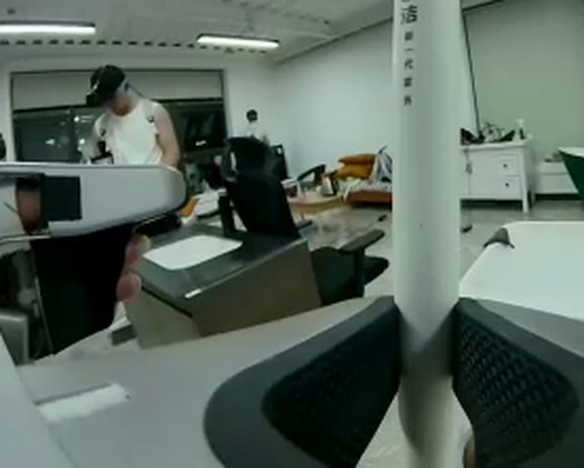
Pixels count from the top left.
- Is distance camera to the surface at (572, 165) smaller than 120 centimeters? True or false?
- False.
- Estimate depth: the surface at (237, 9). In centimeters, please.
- Roughly 346.4 centimeters.
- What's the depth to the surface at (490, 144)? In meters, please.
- Roughly 2.649 meters.
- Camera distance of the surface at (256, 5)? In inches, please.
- Roughly 133.8 inches.
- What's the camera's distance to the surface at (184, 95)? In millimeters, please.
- Roughly 5279 millimeters.
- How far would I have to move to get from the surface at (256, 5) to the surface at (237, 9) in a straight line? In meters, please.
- Roughly 0.245 meters.
